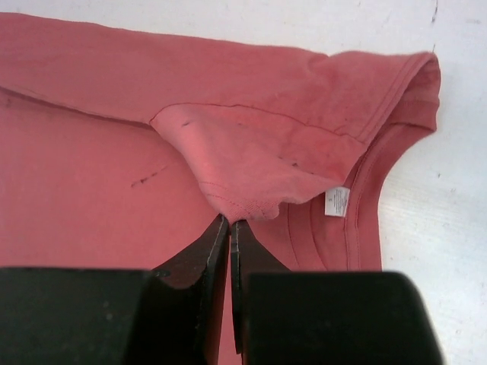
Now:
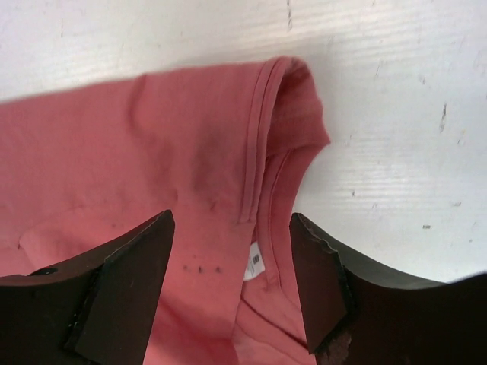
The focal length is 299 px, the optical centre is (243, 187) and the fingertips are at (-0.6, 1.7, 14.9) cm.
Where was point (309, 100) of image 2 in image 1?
[433, 93]
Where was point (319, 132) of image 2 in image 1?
[432, 120]
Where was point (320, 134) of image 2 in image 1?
[432, 121]
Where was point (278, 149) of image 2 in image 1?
[400, 119]
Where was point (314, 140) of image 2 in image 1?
[426, 124]
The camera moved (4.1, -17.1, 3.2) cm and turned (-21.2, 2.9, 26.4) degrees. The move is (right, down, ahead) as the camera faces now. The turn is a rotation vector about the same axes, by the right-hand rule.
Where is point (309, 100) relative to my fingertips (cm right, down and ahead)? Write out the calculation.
Same point in image 1: (433, 93)
Lens distortion: small
With the camera's turn undone = (433, 93) rotated by (21.2, -2.9, -26.4) degrees = (357, -143)
Disparity in y = -143 - 100 = -243 px
Pixels from centre = -143 - 187 = -330 px
Depth = (focal length · move down - pixels from centre · move ahead) / disparity = (299 · (-17.1) - (-330) · 3.2) / (-243) = (-5112.9 - (-1056)) / (-243) = -4056.9 / (-243) = 16.7 cm
Right of the camera = (x - centre x) · depth / focal length = (309 - 243) · 16.7 / 299 = 3.7 cm
Down from the camera = (y - centre y) · depth / focal length = (100 - 187) · 16.7 / 299 = -4.9 cm
Offset = (right, down, depth) - fingertips = (3.7, -4.9, 16.7) - (-0.6, 1.7, 14.9) = (4.3, -6.6, 1.8) cm
Would closing now pinch that exact spot? no
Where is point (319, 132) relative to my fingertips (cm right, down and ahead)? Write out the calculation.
Same point in image 1: (432, 120)
Lens distortion: small
With the camera's turn undone = (432, 120) rotated by (21.2, -2.9, -26.4) degrees = (366, -103)
Disparity in y = -103 - 132 = -235 px
Pixels from centre = -103 - 187 = -290 px
Depth = (focal length · move down - pixels from centre · move ahead) / disparity = (299 · (-17.1) - (-290) · 3.2) / (-235) = (-5112.9 - (-928)) / (-235) = -4184.9 / (-235) = 17.8 cm
Right of the camera = (x - centre x) · depth / focal length = (319 - 243) · 17.8 / 299 = 4.5 cm
Down from the camera = (y - centre y) · depth / focal length = (132 - 187) · 17.8 / 299 = -3.3 cm
Offset = (right, down, depth) - fingertips = (4.5, -3.3, 17.8) - (-0.6, 1.7, 14.9) = (5.1, -5.0, 2.9) cm
Would closing now pinch that exact spot? no
